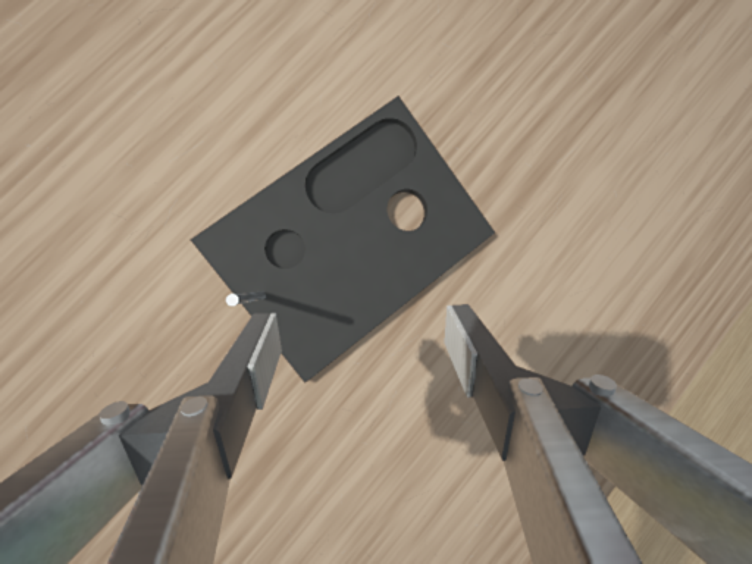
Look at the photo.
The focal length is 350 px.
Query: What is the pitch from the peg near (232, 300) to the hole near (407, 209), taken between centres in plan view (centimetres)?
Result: 10.1
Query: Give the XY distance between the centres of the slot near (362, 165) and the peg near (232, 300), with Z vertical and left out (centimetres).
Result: 9.8
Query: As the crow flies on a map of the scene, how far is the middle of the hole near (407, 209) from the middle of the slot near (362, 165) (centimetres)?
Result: 3.8
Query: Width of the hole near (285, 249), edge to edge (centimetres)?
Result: 2.3
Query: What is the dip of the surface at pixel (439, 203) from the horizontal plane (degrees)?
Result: 0
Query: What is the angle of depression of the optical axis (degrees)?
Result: 81
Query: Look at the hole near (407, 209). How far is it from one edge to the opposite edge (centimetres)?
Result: 2.6
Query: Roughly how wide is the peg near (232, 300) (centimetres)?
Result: 0.4
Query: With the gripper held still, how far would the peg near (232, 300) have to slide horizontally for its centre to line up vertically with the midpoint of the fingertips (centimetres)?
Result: 4.8
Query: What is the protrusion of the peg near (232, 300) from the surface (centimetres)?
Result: 6.6
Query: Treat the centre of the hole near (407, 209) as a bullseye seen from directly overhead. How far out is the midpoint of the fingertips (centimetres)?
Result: 7.2
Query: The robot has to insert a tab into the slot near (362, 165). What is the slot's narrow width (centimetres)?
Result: 3.3
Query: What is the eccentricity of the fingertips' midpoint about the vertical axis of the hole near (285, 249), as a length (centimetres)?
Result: 4.9
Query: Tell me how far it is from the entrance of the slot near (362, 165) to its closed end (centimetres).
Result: 0.6
